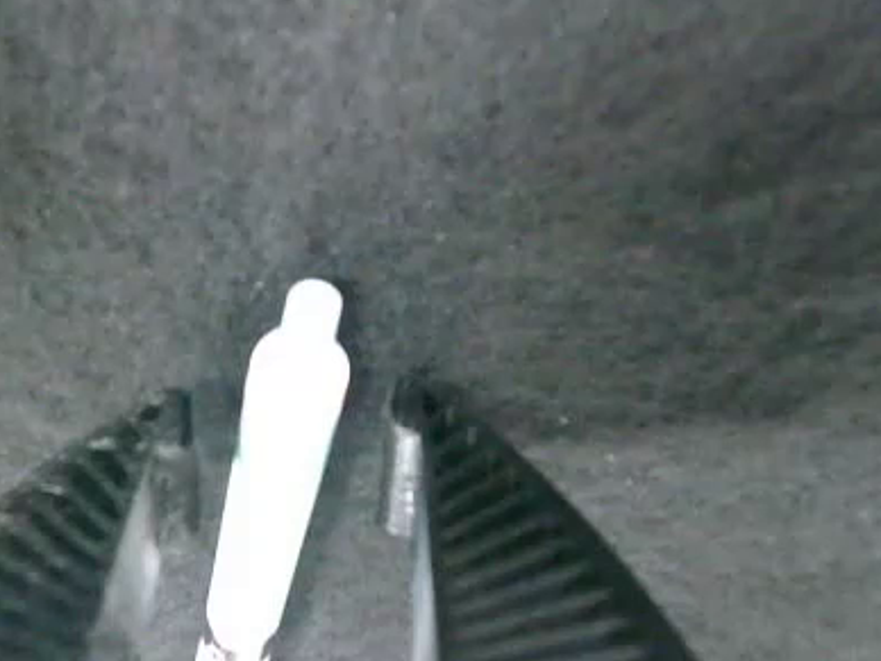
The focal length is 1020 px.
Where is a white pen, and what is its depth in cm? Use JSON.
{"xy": [264, 525], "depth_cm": 13.2}
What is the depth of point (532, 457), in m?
0.125
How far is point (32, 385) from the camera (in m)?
0.130
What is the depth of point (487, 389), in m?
0.119
